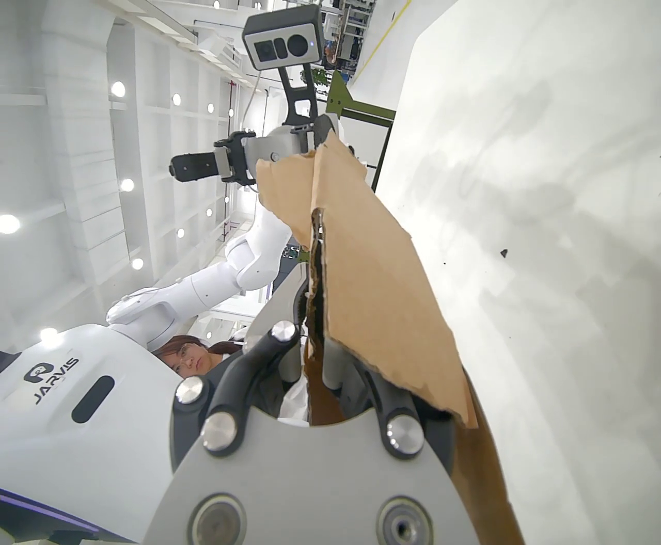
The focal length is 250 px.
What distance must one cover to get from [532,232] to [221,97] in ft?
21.851

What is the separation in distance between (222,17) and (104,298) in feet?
15.108

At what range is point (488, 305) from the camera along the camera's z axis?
0.235m

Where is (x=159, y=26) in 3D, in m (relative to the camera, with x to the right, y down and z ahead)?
(-2.285, -3.204, 3.009)

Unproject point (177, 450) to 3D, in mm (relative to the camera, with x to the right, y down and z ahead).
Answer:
(-36, 46, 54)

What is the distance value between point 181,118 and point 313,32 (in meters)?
5.518

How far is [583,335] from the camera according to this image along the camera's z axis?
146 millimetres

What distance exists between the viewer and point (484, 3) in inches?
10.83

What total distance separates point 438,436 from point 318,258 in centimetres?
7.2

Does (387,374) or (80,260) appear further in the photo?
(80,260)

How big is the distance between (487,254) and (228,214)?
271.23 inches

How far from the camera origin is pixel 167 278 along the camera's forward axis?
16.019ft

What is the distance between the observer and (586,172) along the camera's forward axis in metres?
0.156

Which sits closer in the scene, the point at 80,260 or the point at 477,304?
the point at 477,304

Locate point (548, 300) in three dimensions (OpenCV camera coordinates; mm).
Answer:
(169, 31, 175)

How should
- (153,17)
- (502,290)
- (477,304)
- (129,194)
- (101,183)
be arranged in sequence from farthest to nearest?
(129,194)
(101,183)
(153,17)
(477,304)
(502,290)

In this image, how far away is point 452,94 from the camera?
0.337 m

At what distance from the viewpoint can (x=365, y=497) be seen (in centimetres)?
4.6

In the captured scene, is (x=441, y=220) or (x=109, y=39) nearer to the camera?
(x=441, y=220)

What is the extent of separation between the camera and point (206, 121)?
198.03 inches

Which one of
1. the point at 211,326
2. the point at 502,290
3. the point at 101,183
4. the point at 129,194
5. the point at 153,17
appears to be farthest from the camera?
the point at 211,326

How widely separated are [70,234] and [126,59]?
103.80 inches

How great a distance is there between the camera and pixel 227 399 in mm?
62
